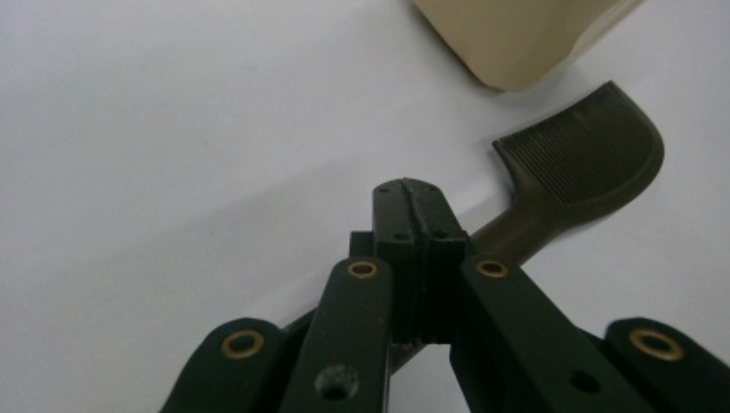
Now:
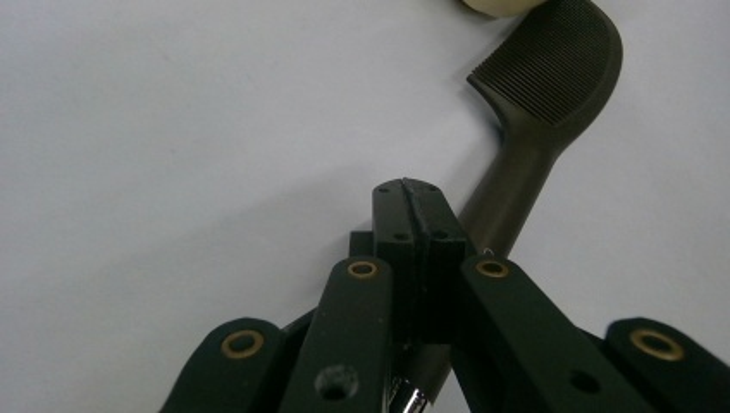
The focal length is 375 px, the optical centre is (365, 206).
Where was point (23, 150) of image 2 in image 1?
[84, 236]
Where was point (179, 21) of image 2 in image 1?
[220, 107]
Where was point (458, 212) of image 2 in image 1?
hidden
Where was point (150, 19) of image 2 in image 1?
[195, 107]
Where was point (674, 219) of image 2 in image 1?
[687, 284]
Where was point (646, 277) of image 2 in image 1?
hidden
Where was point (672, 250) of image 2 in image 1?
[686, 316]
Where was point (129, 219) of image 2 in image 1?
[174, 299]
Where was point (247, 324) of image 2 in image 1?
on the gripper
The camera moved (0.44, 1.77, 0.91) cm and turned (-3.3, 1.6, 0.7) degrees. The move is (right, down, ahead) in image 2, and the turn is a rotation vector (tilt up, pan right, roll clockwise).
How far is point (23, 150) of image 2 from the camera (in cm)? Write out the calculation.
In image 1: (84, 236)
Lens distortion: small
Corrected for the turn = (84, 236) rotated by (3.3, -1.6, -0.7) degrees = (69, 218)
Disparity in y = 218 - 150 = 68 px
Pixels from centre = 218 - 206 = 12 px
Depth = (focal length * move down - pixels from centre * move ahead) / disparity = (375 * 1.77 - 12 * 0.91) / 68 = (663.75 - 10.92) / 68 = 652.83 / 68 = 9.6 cm
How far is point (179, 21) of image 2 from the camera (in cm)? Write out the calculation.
In image 1: (220, 107)
Lens distortion: small
Corrected for the turn = (220, 107) rotated by (3.3, -1.6, -0.7) degrees = (204, 84)
Disparity in y = 84 - 21 = 63 px
Pixels from centre = 84 - 206 = -122 px
Depth = (focal length * move down - pixels from centre * move ahead) / disparity = (375 * 1.77 - (-122) * 0.91) / 63 = (663.75 - (-111.02)) / 63 = 774.77 / 63 = 12.3 cm
